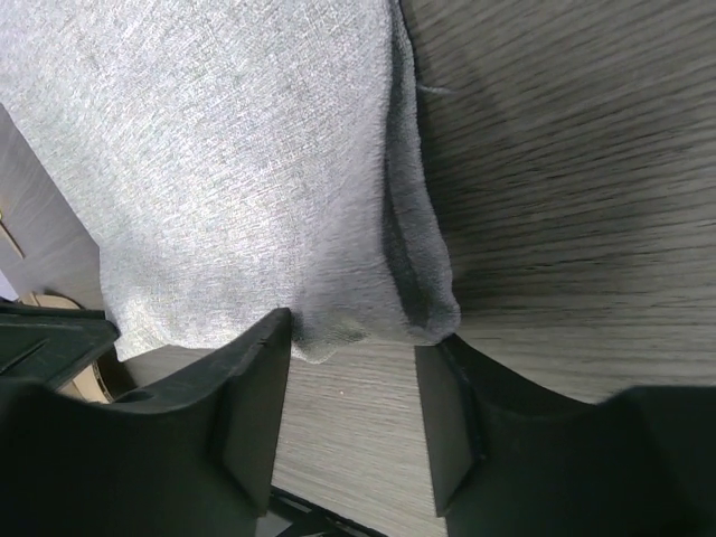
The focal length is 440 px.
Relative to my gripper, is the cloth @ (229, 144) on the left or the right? left
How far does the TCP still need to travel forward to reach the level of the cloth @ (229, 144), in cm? 5.7
